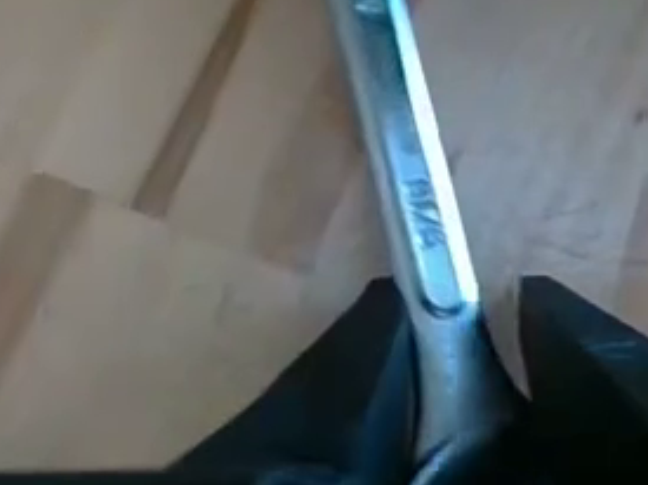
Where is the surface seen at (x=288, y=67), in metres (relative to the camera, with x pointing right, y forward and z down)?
(-0.005, 0.106, -0.025)

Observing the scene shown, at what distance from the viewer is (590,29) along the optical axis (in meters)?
0.113

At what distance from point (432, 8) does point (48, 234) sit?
0.062 meters

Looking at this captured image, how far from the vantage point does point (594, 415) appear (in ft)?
0.246

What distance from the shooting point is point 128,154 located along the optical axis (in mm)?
105

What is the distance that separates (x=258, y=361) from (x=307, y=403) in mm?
32

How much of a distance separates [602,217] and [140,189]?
65mm

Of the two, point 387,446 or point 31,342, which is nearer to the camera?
point 387,446

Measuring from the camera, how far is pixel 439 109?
0.356 feet

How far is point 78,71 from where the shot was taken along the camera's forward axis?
108 millimetres

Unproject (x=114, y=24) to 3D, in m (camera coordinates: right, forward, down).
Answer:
(-0.029, 0.108, -0.031)

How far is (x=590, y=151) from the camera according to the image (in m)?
0.110

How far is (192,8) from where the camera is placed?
0.107 metres

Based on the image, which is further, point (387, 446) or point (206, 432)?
point (206, 432)

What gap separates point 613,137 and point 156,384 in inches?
2.90

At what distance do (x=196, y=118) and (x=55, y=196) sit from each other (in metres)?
0.022

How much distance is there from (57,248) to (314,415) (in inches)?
2.08

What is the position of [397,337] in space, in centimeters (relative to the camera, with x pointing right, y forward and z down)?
(0.8, 8.7, 1.1)

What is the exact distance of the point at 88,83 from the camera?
10.7 centimetres

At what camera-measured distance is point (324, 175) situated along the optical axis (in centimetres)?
10.4
